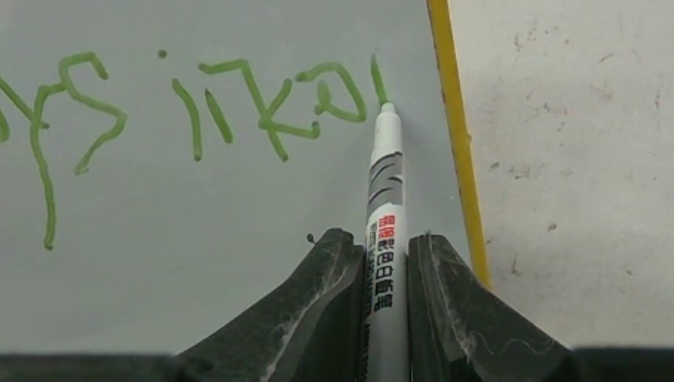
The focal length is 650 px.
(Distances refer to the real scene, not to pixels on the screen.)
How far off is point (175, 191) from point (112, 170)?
0.022m

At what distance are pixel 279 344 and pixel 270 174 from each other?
143 millimetres

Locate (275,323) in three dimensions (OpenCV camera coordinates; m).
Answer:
(-0.008, 0.018, 0.089)

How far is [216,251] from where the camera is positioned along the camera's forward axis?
24.4 cm

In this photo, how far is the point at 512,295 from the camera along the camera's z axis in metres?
0.307

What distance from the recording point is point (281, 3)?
187mm

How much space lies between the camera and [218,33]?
193mm

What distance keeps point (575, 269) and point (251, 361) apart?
0.263 m

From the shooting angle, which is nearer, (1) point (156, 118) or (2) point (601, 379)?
(2) point (601, 379)

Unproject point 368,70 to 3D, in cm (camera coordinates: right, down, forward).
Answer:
(1.0, -3.7, 19.8)

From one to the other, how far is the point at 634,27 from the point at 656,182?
105mm

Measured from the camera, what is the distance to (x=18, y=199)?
0.761 ft

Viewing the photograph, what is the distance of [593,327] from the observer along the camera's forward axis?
29.1 centimetres

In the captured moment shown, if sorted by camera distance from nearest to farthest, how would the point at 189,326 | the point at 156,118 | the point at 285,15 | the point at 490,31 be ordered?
the point at 285,15 < the point at 156,118 < the point at 189,326 < the point at 490,31

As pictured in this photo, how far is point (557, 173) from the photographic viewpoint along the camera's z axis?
332mm

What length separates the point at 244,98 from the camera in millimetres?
206

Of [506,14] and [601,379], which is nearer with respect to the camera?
[601,379]

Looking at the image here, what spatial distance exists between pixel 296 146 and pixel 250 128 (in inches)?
0.63

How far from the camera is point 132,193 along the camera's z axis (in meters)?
0.229

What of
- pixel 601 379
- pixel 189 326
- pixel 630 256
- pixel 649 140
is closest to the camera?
pixel 601 379

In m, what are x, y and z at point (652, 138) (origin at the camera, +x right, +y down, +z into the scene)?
(0.169, -0.028, 0.329)

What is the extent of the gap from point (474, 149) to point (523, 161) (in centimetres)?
2.8

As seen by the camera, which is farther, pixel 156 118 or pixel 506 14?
pixel 506 14
